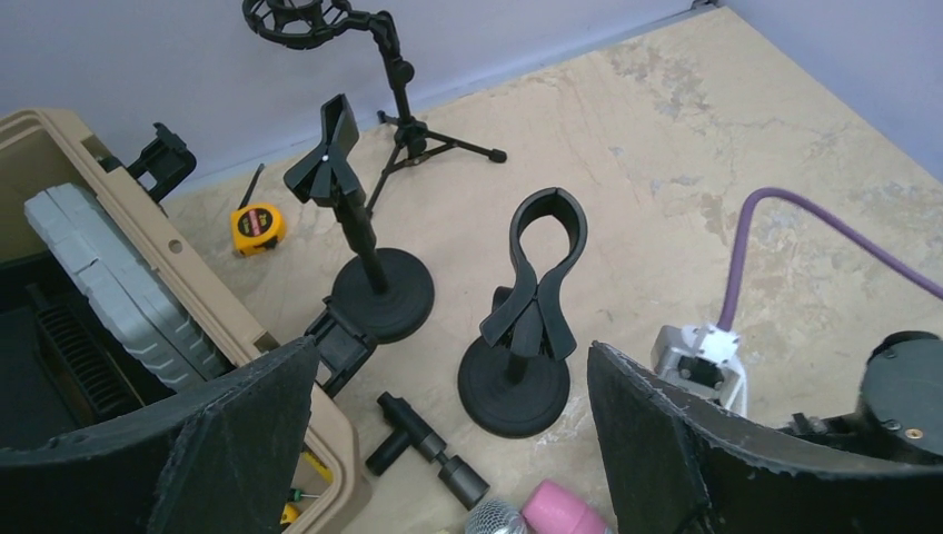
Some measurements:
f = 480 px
Query: left or right for the pink microphone
A: right
B: left
Result: A: right
Query: How far in front of the tool tip does the pink microphone sit along the approach axis, ignoring sideways offset?
A: 0.057 meters
B: 0.029 meters
Result: B: 0.029 meters
Query: Sideways adjustment for the black round-base stand located at (512, 388)?
A: left by 0.040 meters
B: right by 0.040 meters
Result: B: right by 0.040 meters
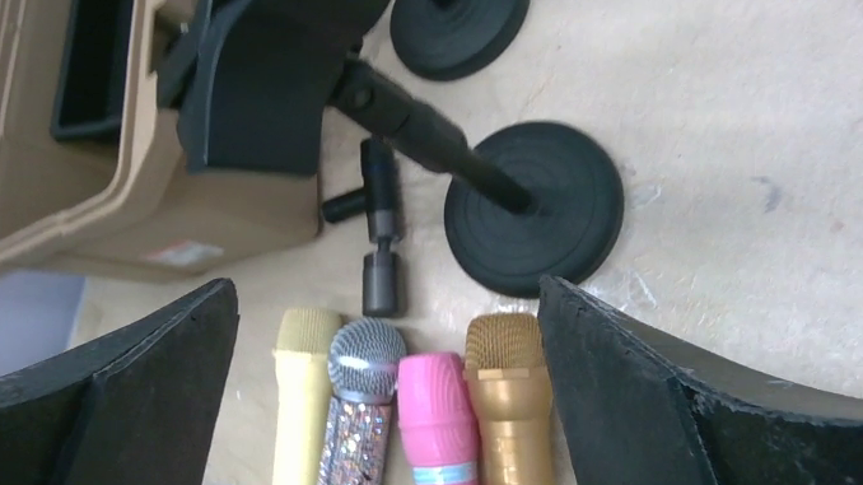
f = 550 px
Query: left or right for the pink microphone
A: right
B: left
Result: A: right
Query: How far in front of the tool tip does the pink microphone sit along the approach axis, ignoring sideways offset?
A: 0.096 meters
B: 0.044 meters
Result: B: 0.044 meters
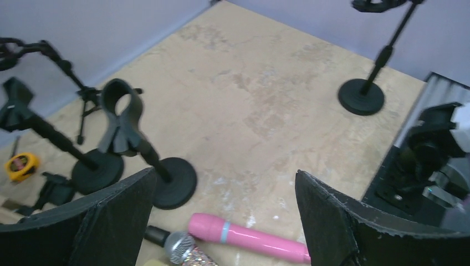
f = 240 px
Query: left or right for the pink microphone
A: left
B: right
Result: A: left
Query: How far in front of the tool tip does the pink microphone sit along the approach axis, ignoring sideways offset?
A: 0.067 meters
B: 0.042 meters
Result: A: 0.067 meters
